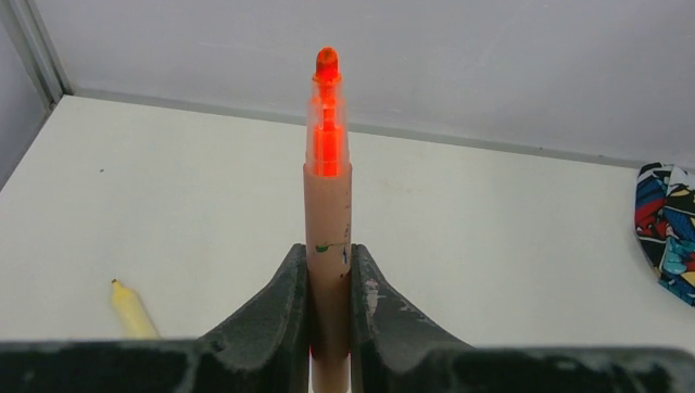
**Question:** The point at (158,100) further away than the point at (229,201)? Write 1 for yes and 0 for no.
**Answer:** 1

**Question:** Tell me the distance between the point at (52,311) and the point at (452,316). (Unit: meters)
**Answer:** 0.396

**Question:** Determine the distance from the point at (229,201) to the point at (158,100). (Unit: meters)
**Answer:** 0.219

